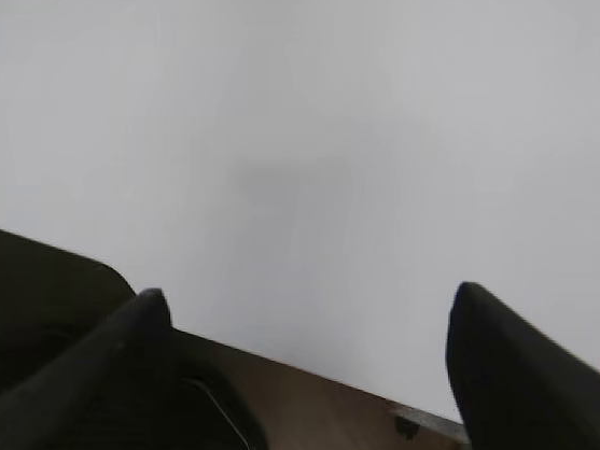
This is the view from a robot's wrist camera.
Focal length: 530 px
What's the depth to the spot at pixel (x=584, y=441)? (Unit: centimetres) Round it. 7 centimetres.
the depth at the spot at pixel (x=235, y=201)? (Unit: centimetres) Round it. 34 centimetres.
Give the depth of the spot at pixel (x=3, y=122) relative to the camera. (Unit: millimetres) 356 millimetres.
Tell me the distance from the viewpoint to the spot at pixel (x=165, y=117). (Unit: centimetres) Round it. 36 centimetres.
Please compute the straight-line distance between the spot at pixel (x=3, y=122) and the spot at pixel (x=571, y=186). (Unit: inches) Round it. 15 inches.
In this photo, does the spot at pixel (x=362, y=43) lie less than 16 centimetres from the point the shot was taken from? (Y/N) N.
